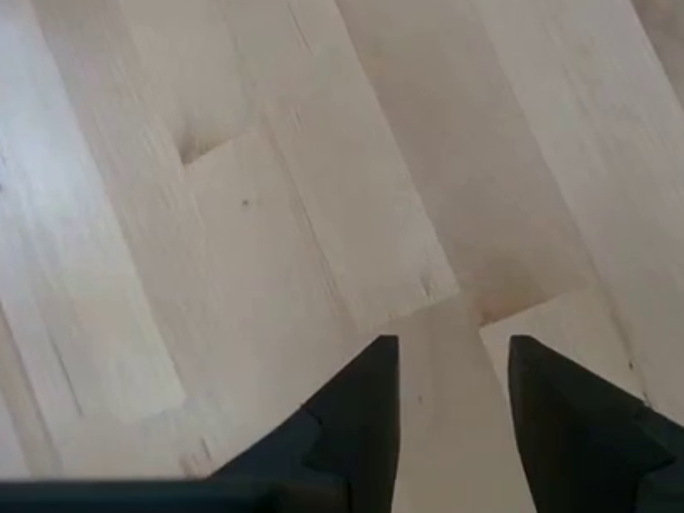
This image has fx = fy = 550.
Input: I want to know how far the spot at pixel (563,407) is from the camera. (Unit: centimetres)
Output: Approximately 7 cm
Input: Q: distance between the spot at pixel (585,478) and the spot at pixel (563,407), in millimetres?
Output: Approximately 10 mm
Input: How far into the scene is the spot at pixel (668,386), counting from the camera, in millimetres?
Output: Approximately 168 mm
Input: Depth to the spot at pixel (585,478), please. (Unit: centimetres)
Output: Approximately 7 cm
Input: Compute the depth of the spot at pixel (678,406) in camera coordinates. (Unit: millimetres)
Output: Approximately 166 mm
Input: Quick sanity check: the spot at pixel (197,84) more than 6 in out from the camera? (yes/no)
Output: Yes
